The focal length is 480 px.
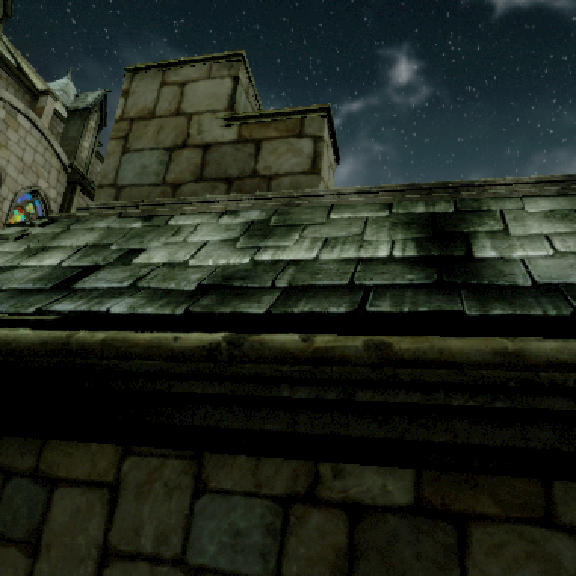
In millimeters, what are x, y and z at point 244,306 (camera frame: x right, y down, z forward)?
(-212, 94, 2369)

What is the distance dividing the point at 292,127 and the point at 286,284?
2418mm

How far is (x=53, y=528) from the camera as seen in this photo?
6.56ft

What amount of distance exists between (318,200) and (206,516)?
8.61ft

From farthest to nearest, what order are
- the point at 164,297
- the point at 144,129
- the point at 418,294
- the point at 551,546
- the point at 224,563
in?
the point at 144,129, the point at 164,297, the point at 418,294, the point at 224,563, the point at 551,546

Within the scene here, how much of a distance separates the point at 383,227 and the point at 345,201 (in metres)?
0.55

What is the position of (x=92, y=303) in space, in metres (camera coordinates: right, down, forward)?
(-1.05, 0.09, 2.65)

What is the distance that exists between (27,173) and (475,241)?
22007 mm

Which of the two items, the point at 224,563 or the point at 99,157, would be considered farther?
the point at 99,157

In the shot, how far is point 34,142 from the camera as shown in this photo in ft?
69.8

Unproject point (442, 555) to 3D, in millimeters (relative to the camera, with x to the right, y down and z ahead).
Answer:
(536, 931, 1595)

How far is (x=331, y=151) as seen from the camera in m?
4.82

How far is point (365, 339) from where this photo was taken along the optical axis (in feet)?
5.67

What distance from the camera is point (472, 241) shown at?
2882 mm

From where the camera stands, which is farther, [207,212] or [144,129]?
[144,129]

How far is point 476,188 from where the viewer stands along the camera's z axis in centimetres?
368

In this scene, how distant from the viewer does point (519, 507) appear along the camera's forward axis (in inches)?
62.7

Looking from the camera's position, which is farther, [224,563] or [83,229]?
[83,229]

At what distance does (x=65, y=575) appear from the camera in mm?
1905

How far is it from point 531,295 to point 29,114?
918 inches

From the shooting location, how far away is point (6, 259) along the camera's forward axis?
372 centimetres

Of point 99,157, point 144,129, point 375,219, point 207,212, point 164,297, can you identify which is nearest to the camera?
point 164,297

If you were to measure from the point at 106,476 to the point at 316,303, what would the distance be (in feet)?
3.95
